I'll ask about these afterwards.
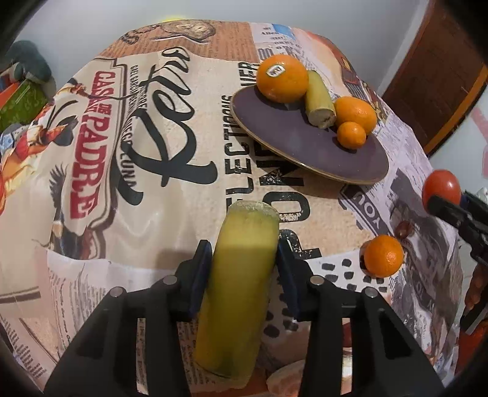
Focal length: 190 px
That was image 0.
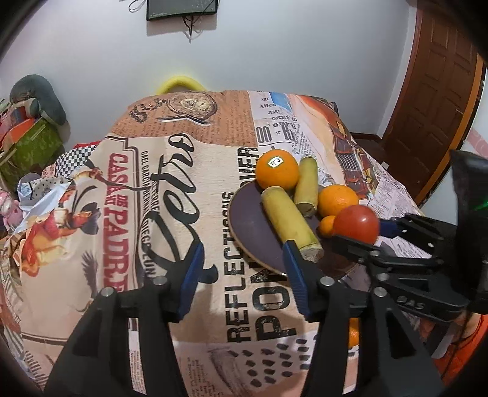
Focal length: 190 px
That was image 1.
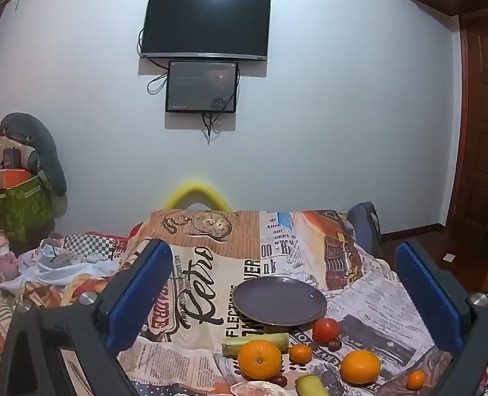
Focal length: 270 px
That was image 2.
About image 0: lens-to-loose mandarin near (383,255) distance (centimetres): 11.1
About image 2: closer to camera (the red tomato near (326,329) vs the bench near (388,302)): red tomato
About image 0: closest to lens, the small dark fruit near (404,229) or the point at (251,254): point at (251,254)
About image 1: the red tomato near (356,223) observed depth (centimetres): 14.4
